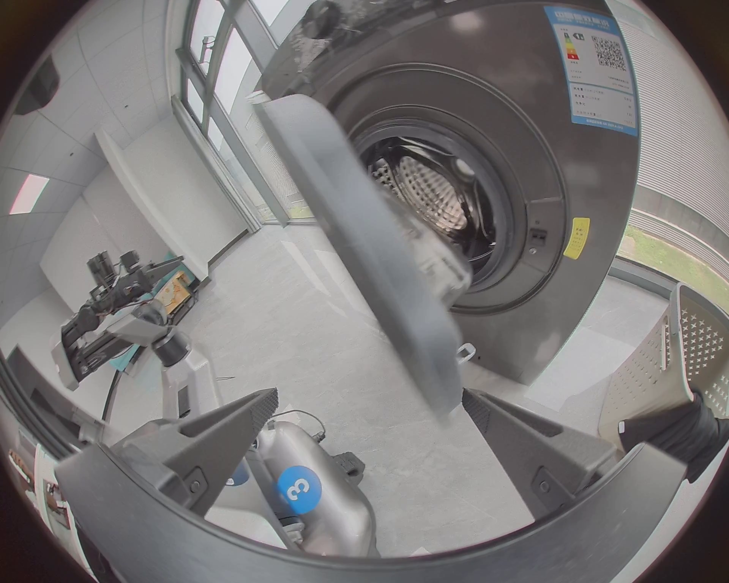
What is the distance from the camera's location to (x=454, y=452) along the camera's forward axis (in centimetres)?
39.6

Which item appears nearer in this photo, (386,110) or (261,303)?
(386,110)

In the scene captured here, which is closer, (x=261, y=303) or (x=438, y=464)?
(x=438, y=464)

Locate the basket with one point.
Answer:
(675, 350)

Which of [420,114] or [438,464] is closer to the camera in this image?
[420,114]

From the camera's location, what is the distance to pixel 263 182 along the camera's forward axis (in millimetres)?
2081

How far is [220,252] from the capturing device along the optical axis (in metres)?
3.029

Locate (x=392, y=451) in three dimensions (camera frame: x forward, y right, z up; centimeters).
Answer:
(45.5, 7.8, -44.4)

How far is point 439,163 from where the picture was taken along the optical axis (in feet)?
1.504

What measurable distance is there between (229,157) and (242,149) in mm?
889

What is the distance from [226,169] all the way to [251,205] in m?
0.751

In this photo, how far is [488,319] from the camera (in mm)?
350

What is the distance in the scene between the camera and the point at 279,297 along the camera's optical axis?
49.29 inches

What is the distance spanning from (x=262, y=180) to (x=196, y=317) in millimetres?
1793

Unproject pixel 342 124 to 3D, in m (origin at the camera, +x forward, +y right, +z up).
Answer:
(0.245, -0.034, 0.256)

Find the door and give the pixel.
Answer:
[365, 249]

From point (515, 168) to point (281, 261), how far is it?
1780 mm

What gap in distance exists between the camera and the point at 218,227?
2.888 m

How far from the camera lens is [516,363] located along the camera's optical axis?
0.381m
